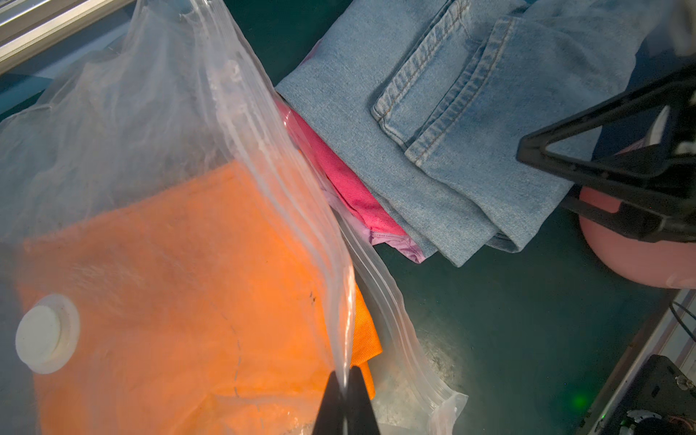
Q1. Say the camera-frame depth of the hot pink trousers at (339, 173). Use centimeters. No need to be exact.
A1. It's about 27 centimetres away.

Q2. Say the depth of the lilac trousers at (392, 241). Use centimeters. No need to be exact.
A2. It's about 28 centimetres away.

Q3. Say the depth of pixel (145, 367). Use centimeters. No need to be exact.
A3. It's about 24 centimetres away.

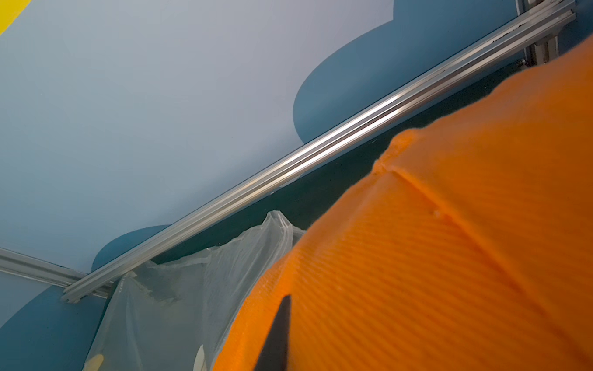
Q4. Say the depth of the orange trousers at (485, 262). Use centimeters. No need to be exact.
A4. It's about 6 centimetres away.

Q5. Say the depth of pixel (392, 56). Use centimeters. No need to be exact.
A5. It's about 45 centimetres away.

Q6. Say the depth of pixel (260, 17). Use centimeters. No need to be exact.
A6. It's about 39 centimetres away.

